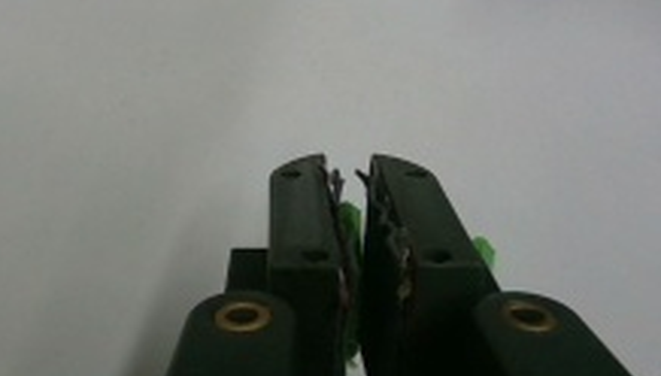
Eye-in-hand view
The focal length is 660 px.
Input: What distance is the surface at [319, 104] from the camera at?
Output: about 16.0 cm
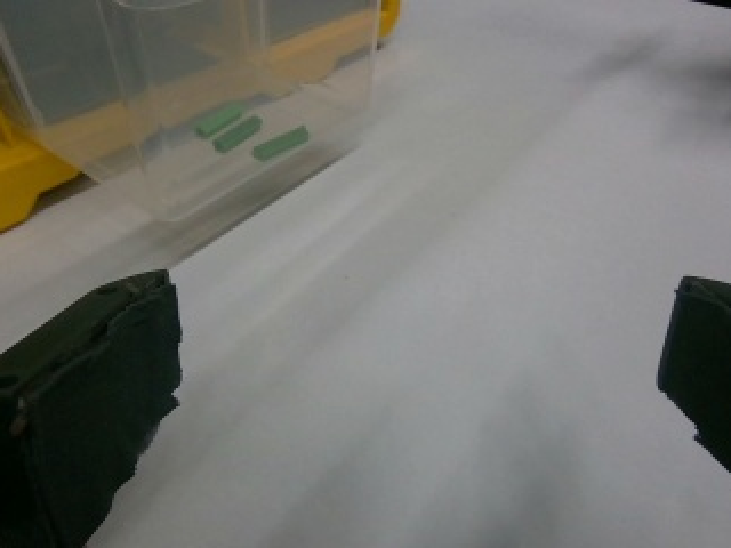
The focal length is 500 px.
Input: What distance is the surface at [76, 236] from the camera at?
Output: about 19.2 cm
